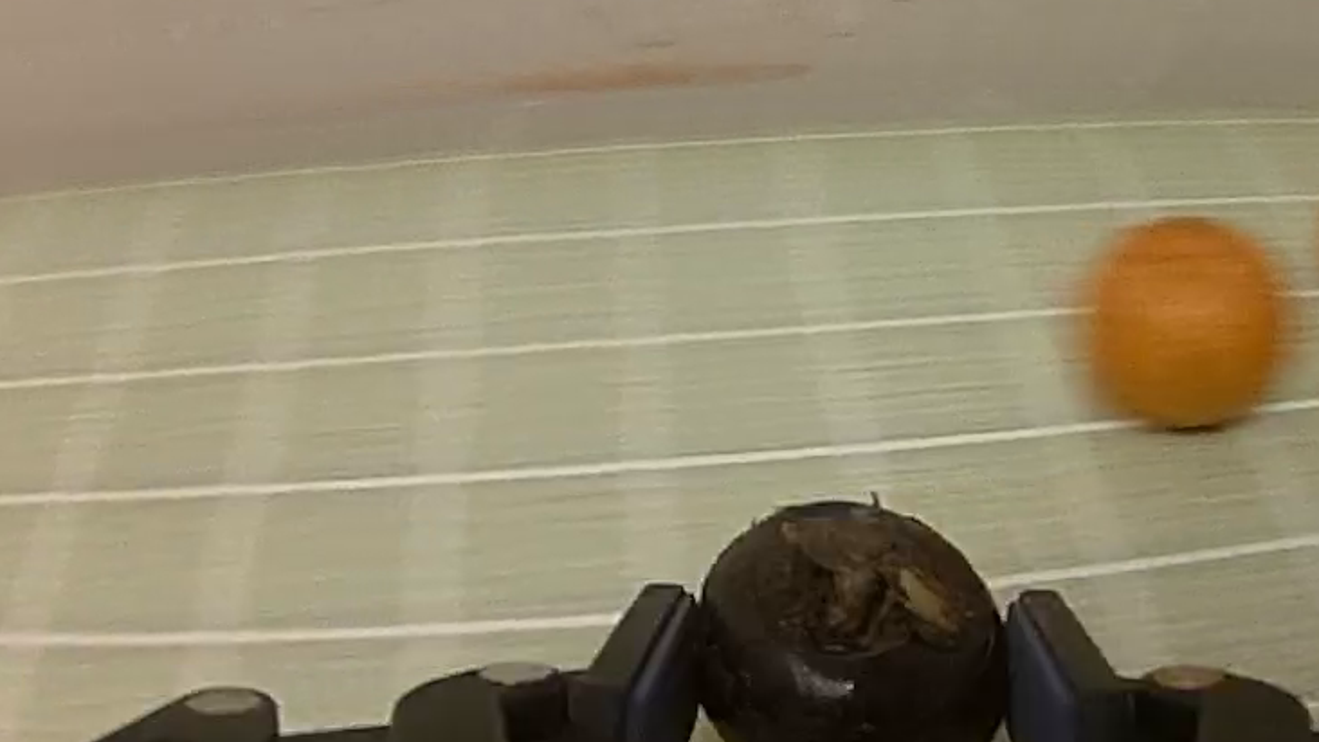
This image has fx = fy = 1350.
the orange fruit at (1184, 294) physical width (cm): 3.4
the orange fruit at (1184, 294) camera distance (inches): 8.7
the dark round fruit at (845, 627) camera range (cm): 13.1
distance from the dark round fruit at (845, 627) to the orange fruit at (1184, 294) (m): 0.111
